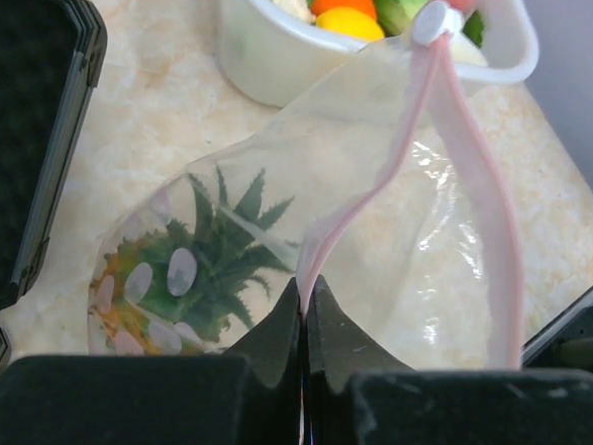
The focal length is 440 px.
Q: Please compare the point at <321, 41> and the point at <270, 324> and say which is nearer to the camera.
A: the point at <270, 324>
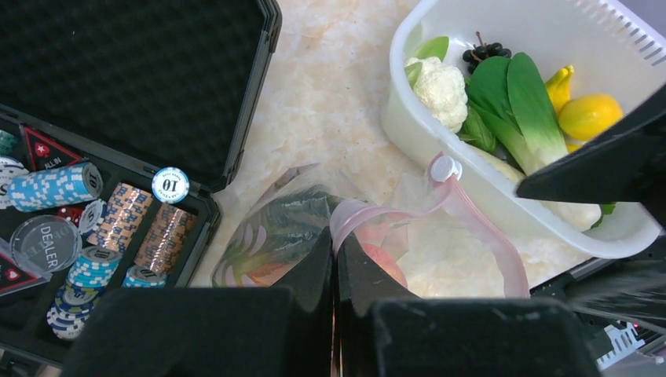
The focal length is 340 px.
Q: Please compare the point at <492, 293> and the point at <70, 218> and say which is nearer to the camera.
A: the point at <70, 218>
